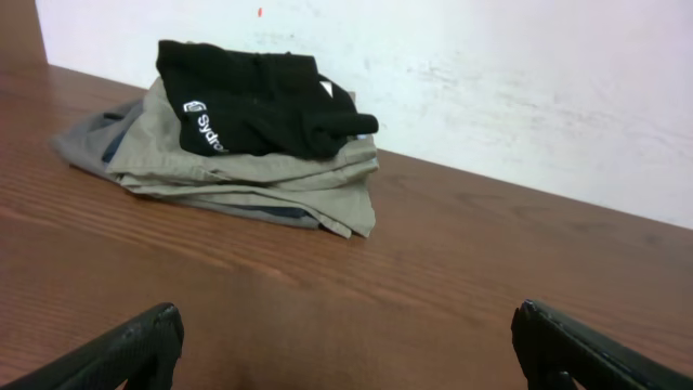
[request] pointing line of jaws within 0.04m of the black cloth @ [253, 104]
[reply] no
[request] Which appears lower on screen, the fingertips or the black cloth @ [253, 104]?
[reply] the fingertips
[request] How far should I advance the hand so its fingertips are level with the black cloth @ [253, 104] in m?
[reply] roughly 0.312m
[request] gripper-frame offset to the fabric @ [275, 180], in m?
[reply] 0.075m left / 0.073m down / 0.262m forward
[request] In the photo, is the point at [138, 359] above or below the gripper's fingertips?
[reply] below
